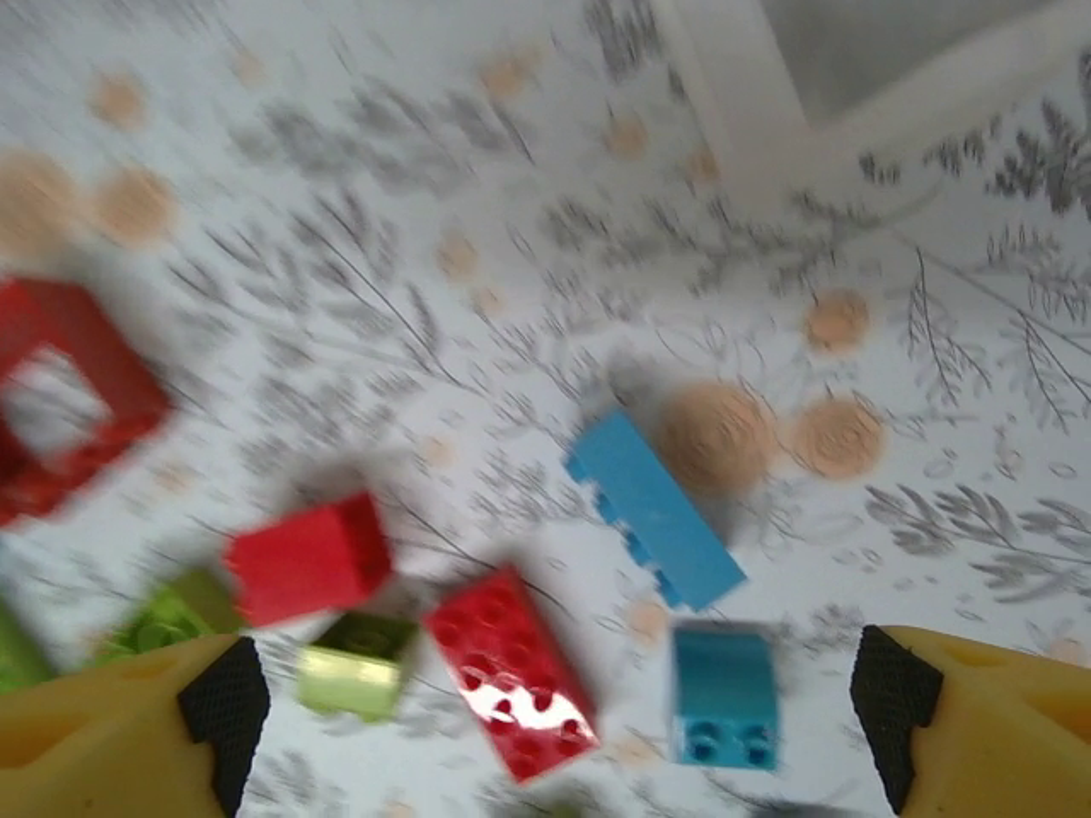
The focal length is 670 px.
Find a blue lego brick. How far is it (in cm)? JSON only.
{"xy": [672, 544], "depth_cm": 19.6}
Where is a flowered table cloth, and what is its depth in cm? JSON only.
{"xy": [456, 239], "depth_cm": 22.8}
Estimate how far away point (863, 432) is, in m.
0.221
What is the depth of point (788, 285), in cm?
22.1
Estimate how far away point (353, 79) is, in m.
0.228
